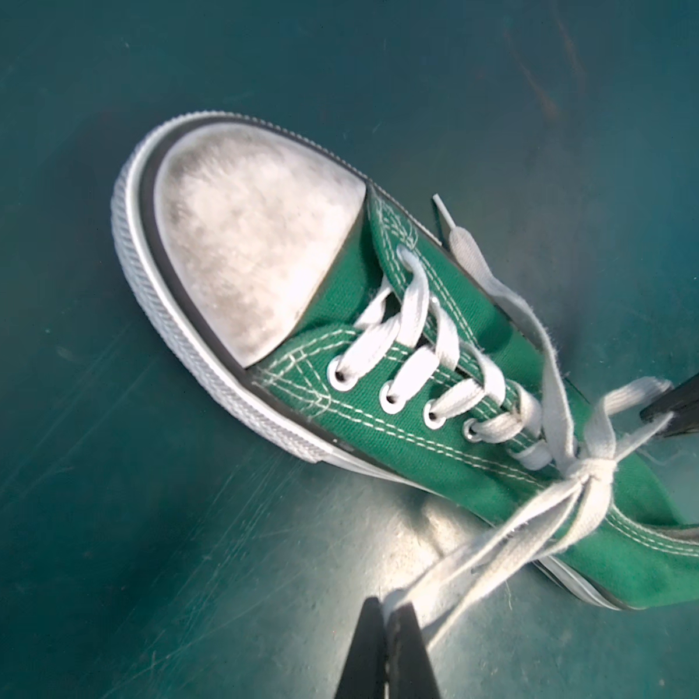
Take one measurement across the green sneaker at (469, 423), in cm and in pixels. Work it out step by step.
Physical size ≈ 22.2 cm
Opposite edges: (193, 114), (634, 608)
Apparent size = √((634 − 193)² + (608 − 114)²) = 662 px
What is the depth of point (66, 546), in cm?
11.2
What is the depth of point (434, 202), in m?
0.181
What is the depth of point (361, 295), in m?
0.116
